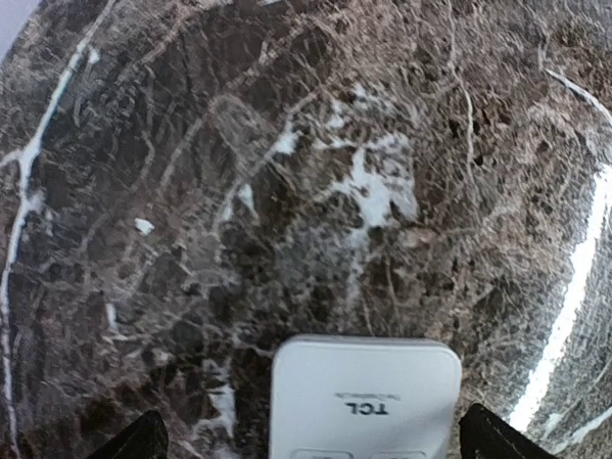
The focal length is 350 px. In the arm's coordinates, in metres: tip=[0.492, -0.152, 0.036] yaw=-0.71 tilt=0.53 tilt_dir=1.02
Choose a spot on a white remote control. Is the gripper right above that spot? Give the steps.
White remote control: pixel (362, 406)
Spot straight below the gripper: (315, 431)
Gap right in the image ~ 0.013 m
Gap up in the image ~ 0.009 m
Image right, in the arm's axes = (cos(yaw), sin(yaw)) = (cos(-0.71), sin(-0.71)) = (0.758, -0.652)
Image up, in the arm's axes = (-sin(yaw), cos(yaw)) = (0.652, 0.758)
Move = gap right * image right + gap up * image up = 0.013 * (0.758, -0.652) + 0.009 * (0.652, 0.758) = (0.016, -0.002) m
Target = tip + move = (0.492, -0.152) + (0.016, -0.002) = (0.508, -0.154) m
Length of the move = sqrt(0.016**2 + (-0.002)**2) = 0.016 m
Lined up (within 0.02 m)? 0.016 < 0.02, so yes
